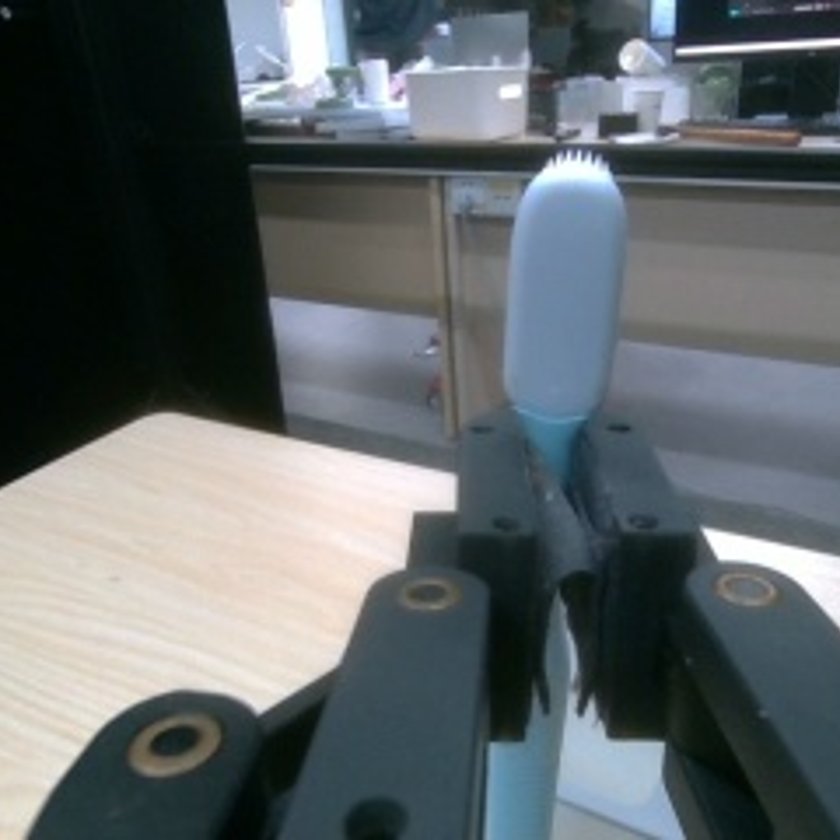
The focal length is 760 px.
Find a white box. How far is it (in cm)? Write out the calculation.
Pixel: (467, 99)
Edge pixels: (411, 103), (526, 103)
Span in the image = 526 - 411 = 115 px
Physical span ≈ 24.2 cm
Distance = focal length · physical span / span in the image = 760 · 24.2 / 115 = 159.9 cm
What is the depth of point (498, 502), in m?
0.08
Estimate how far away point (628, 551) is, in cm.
7.7
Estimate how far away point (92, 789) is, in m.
0.05
